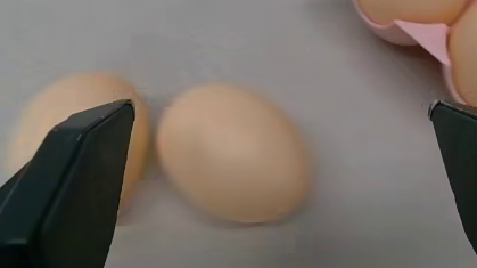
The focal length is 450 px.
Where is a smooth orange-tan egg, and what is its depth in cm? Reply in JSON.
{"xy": [233, 154], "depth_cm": 12.2}
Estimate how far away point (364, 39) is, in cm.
18.3
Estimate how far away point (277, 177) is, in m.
0.125
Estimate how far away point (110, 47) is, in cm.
18.1
